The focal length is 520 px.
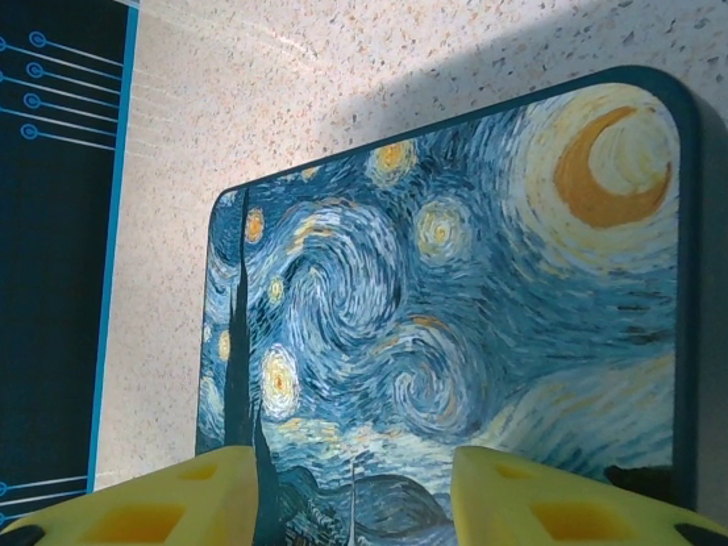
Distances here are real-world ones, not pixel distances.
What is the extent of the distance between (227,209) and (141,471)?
0.377 meters

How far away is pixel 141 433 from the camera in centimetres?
47.6

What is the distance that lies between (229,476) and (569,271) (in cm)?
6.6

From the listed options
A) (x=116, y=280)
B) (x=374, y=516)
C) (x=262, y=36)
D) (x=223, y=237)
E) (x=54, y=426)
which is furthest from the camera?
(x=54, y=426)

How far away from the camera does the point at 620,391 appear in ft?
0.270

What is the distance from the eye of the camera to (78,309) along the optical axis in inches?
25.31

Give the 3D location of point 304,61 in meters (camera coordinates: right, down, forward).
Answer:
(-0.035, -0.126, 0.307)

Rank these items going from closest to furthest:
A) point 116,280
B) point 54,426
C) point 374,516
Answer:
point 374,516 < point 116,280 < point 54,426

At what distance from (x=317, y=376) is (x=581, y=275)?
0.080 meters

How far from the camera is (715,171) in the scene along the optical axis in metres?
0.082

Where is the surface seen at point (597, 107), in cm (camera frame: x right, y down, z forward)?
(4.0, -2.8, 9.0)

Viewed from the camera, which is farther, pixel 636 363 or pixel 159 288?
pixel 159 288

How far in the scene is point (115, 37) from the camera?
655 millimetres

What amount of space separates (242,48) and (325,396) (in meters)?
0.316

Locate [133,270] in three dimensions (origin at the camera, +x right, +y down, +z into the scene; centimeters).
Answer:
(-24.3, -0.3, 53.4)

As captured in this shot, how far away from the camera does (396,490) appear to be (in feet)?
0.387

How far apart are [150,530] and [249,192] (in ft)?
0.426

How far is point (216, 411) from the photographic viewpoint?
0.189m

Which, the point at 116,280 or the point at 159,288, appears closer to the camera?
the point at 159,288

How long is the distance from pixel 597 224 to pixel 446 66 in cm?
15.4

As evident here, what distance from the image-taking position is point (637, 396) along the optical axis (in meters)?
0.080

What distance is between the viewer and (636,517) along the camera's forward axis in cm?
6.5

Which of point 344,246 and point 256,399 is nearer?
point 344,246
